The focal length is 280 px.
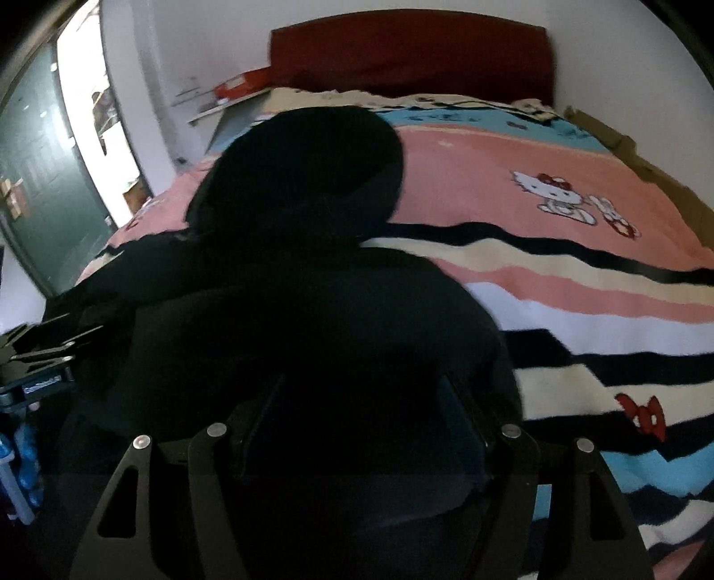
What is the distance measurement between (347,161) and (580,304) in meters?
0.31

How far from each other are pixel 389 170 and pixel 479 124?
2.295ft

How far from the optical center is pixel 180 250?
0.27 metres

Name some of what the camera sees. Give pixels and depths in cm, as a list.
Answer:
- striped cartoon-cat blanket (557, 285): 24.8 cm

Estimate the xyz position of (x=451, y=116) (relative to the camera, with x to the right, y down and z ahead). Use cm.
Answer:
(31.0, -65.5, 76.2)

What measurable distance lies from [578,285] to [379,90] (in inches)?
51.92

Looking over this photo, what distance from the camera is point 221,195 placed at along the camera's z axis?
0.29m

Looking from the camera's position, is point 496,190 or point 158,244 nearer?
point 158,244

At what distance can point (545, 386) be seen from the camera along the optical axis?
0.18 metres

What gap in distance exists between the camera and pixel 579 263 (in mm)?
267

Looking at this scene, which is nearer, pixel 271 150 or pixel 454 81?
pixel 271 150

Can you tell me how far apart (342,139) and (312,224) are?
0.14m

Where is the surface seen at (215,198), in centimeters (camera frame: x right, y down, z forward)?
(-18.1, -13.0, 28.5)

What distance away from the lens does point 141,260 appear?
0.26m

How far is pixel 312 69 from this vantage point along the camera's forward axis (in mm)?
1009

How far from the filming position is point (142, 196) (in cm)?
200.3

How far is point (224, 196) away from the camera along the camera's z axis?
28.5 cm

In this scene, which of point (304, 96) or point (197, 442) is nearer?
point (197, 442)
